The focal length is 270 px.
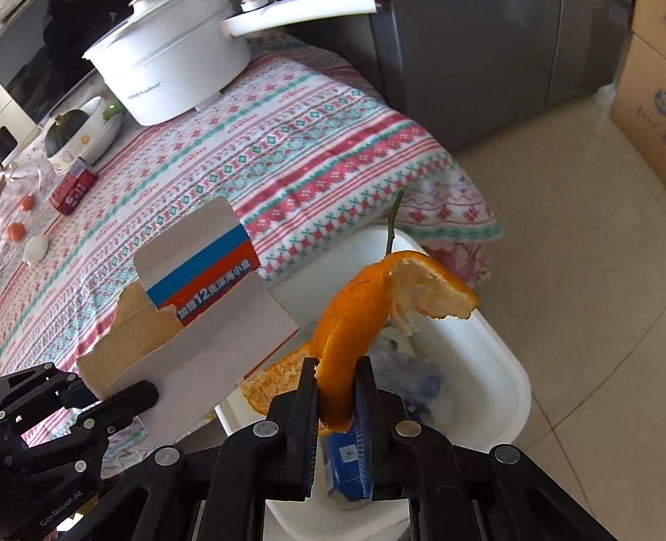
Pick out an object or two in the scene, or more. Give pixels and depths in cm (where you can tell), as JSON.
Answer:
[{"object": "white bin", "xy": [505, 360], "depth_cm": 15.2}, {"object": "orange peel", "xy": [362, 308]}, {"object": "red can", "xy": [72, 190]}, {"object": "white paper ball", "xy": [36, 248]}, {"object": "box", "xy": [206, 300]}, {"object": "bowl", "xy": [85, 136]}]

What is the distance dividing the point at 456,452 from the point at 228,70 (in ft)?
1.429

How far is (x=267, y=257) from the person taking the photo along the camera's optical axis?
20.8 centimetres

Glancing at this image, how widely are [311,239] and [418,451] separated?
16.7cm

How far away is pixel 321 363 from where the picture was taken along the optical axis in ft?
0.343

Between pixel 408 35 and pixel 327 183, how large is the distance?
266 millimetres

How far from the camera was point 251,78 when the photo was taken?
0.315m

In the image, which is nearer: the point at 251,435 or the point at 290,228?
the point at 251,435

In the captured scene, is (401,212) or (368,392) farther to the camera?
(401,212)

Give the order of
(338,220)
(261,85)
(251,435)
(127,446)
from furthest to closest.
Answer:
(261,85), (338,220), (127,446), (251,435)

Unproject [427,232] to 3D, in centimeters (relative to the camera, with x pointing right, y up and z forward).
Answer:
(8.6, 3.5, 25.0)

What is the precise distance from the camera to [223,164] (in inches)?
10.00

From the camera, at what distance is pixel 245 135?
266mm

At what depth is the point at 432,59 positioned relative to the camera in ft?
1.031

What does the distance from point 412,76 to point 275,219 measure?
0.306 meters

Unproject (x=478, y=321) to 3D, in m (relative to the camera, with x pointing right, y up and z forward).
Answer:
(0.096, -0.033, 0.169)

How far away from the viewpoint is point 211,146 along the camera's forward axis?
0.896ft

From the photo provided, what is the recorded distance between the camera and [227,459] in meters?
0.059
